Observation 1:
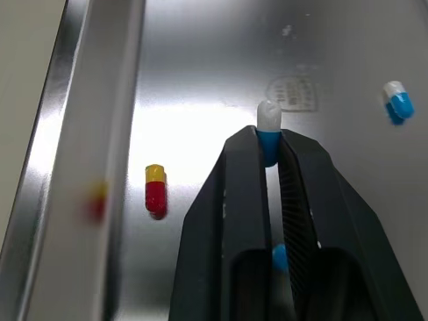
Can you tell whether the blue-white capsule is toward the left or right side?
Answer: Right
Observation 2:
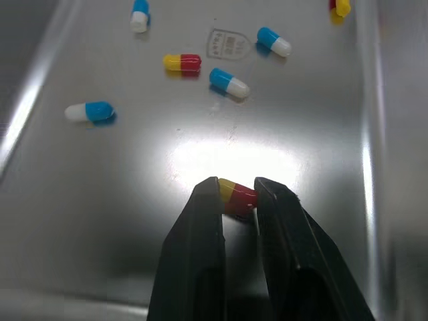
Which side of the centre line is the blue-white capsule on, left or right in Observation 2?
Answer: Left
